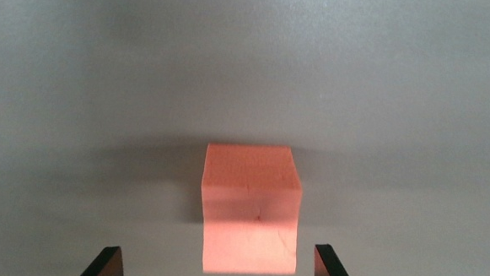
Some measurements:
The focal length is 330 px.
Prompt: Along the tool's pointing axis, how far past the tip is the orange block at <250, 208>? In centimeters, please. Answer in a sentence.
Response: Moving straight along its axis, the tool tip reaches the level of the orange block at <250, 208> after 3 cm.

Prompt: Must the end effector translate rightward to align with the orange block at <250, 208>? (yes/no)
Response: Yes

